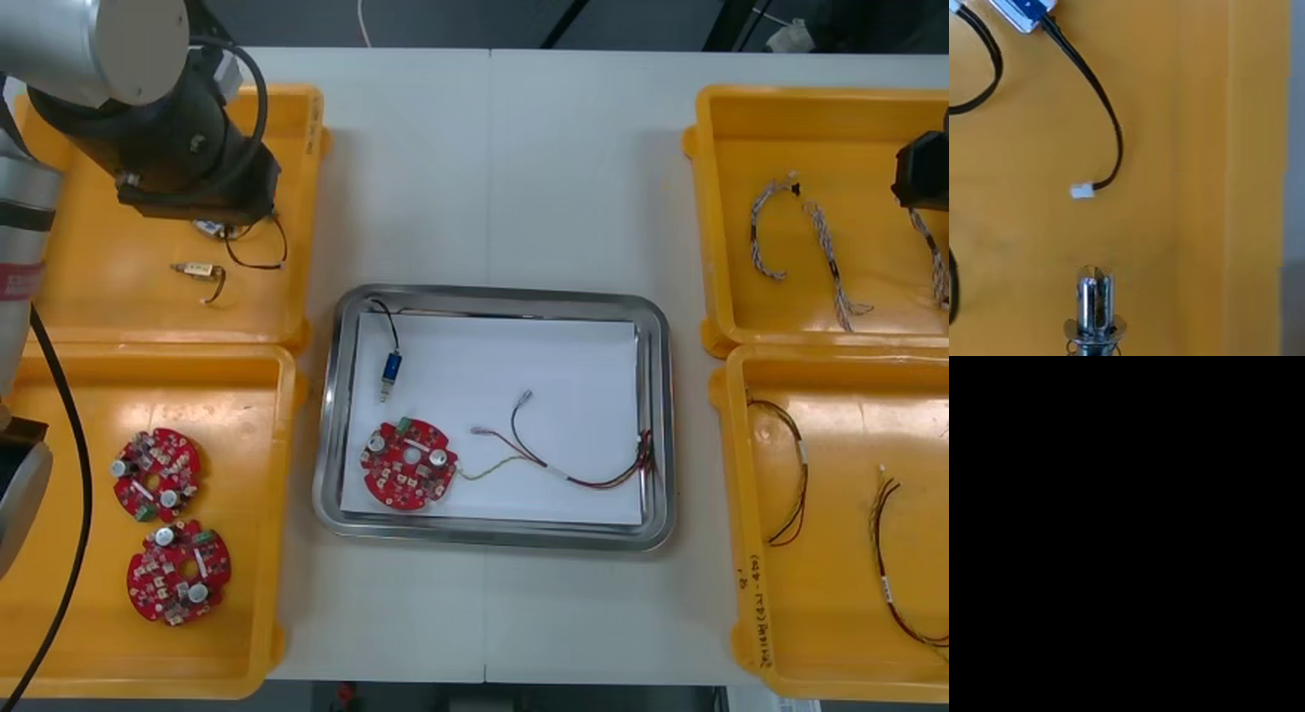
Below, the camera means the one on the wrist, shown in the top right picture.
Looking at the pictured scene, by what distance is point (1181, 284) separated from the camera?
0.768 feet

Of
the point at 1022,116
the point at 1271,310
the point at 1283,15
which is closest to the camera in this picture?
the point at 1283,15

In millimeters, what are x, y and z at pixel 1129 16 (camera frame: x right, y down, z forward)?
(1, -56, 202)

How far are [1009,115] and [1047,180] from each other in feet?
0.093

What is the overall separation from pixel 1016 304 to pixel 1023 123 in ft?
0.245

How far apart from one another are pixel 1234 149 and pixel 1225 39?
0.028m

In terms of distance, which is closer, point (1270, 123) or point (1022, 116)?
point (1270, 123)

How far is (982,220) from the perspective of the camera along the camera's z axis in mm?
222

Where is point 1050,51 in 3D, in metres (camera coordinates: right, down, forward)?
(-0.027, -0.045, 0.204)

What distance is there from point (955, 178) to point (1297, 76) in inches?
5.17

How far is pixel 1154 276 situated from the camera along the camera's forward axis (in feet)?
0.764

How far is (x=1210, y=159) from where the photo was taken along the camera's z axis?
6.63 inches

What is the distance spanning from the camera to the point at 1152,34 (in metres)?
0.204

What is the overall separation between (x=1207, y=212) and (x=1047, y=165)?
0.215ft

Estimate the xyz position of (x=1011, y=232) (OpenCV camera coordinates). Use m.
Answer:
(-0.045, 0.021, 0.224)

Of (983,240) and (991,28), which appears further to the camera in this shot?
(983,240)

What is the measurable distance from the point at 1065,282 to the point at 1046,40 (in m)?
0.094

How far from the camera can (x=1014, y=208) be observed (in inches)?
8.72

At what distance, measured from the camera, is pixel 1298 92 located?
21.5 cm

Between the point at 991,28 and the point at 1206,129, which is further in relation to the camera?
the point at 991,28

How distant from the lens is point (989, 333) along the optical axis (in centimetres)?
23.7

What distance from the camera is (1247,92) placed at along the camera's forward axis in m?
0.146

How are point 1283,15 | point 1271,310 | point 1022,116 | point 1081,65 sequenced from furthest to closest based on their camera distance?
point 1022,116 > point 1081,65 > point 1271,310 > point 1283,15
